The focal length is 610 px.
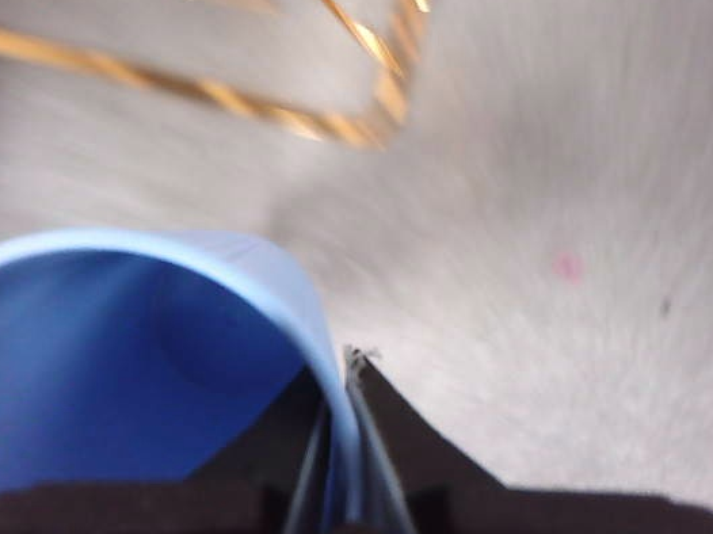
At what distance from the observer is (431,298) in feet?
0.817

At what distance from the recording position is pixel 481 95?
9.42 inches

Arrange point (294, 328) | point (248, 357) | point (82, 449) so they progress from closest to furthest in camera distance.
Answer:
point (294, 328), point (82, 449), point (248, 357)

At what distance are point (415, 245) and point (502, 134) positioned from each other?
0.181ft

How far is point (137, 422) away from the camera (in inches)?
6.74

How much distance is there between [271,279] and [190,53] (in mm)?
120

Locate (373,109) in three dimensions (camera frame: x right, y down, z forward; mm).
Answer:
(7, -64, 246)

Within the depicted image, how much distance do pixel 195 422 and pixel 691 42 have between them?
21.9 cm

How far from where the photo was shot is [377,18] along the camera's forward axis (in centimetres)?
24.1

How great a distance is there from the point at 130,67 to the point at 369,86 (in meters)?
0.104

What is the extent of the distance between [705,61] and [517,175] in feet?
0.255

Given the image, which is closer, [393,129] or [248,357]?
[248,357]

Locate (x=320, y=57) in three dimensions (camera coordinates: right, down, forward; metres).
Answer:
(-0.015, -0.085, 0.247)

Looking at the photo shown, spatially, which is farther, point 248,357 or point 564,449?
point 564,449

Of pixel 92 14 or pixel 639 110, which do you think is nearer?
pixel 639 110

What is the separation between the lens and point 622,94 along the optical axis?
9.11 inches

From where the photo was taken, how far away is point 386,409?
0.103 m

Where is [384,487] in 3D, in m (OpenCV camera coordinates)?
(0.004, 0.030, 0.085)

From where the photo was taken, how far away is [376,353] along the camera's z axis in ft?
0.834

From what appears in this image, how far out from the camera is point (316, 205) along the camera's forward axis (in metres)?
0.253

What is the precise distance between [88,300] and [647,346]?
198 millimetres

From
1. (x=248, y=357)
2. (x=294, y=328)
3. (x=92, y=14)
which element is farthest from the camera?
(x=92, y=14)

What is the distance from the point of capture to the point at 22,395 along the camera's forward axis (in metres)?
0.138
